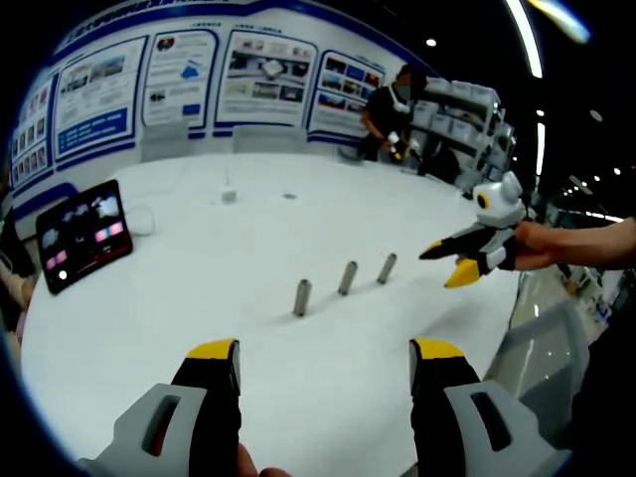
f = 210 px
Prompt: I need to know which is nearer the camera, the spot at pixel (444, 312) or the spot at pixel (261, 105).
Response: The spot at pixel (444, 312).

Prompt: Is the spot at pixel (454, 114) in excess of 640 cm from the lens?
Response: No.

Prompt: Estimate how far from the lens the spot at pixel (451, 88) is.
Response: 166 cm.

